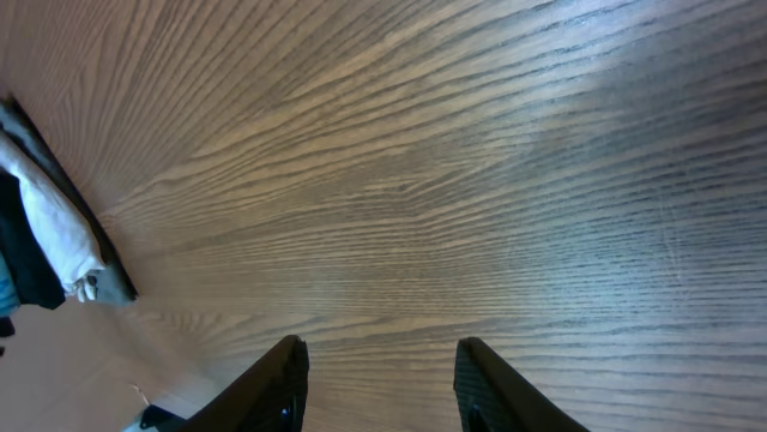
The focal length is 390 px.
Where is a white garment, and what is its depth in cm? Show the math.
Position in the image: (60, 227)
Endpoints: (30, 224), (70, 202)
Size in pixels = √((70 − 30)² + (224 − 202)²) = 46 px
Real size ≈ 5.6 cm
Depth = focal length × real size ÷ size in pixels = 390 × 5.6 ÷ 46 = 47.5 cm
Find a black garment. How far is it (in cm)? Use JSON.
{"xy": [36, 280], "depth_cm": 54.5}
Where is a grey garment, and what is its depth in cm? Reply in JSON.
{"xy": [115, 292], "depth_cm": 56.6}
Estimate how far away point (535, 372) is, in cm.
22.6
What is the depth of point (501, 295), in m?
0.215
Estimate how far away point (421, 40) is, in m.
0.177
